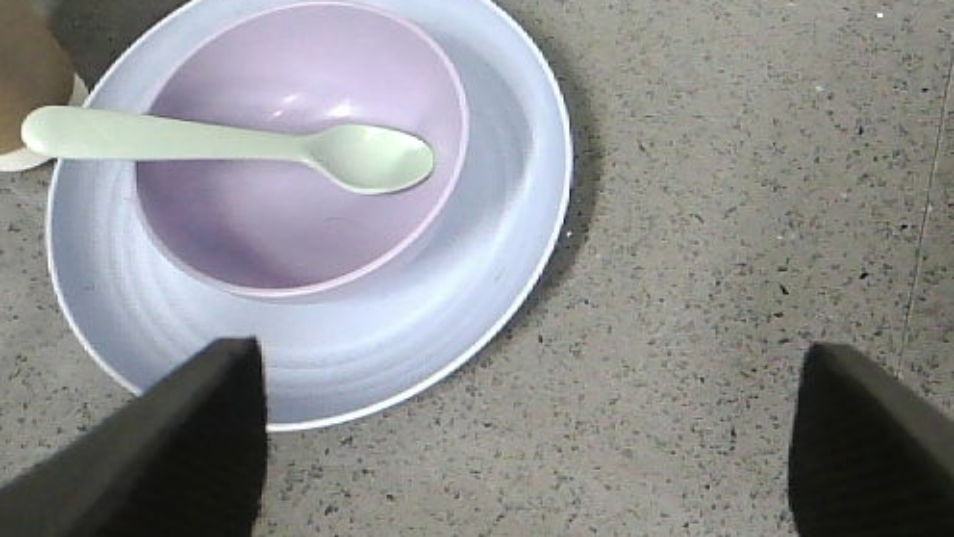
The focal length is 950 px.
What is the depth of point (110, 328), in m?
0.381
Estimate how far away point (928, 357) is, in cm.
37.0
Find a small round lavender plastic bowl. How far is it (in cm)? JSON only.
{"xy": [262, 230], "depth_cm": 40.3}
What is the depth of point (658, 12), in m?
0.459
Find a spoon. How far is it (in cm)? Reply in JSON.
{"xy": [366, 158], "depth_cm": 40.8}
